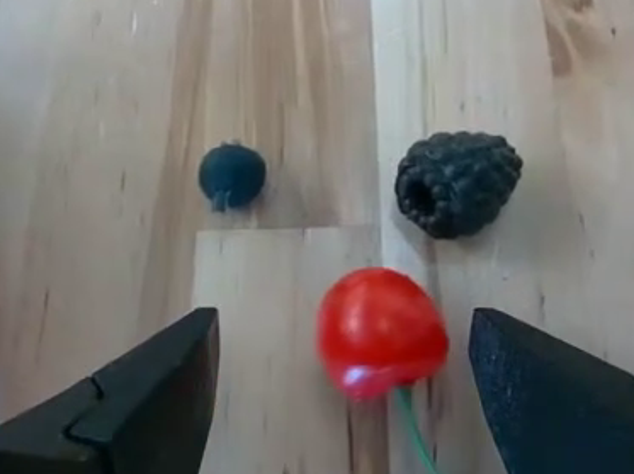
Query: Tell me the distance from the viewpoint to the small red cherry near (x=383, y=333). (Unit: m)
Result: 0.106m.
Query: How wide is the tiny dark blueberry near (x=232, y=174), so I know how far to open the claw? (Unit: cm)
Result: 1.5cm.
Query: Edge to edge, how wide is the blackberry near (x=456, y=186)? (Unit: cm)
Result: 2.5cm.
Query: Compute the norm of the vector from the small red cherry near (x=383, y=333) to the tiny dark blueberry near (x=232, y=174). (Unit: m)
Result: 0.049m.
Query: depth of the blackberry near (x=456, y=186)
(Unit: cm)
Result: 10.8cm.
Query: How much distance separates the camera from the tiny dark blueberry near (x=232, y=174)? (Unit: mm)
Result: 124mm.
